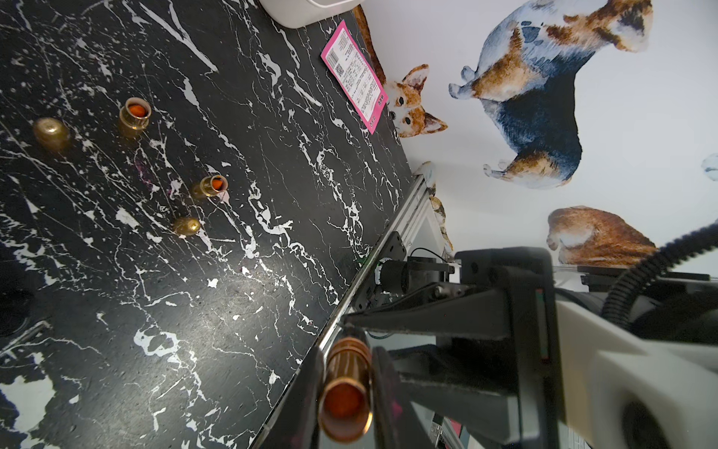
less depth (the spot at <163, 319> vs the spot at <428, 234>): The spot at <163, 319>.
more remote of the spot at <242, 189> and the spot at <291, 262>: The spot at <291, 262>.
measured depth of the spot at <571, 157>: 49 centimetres.
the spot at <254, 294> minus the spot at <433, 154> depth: -31 centimetres.
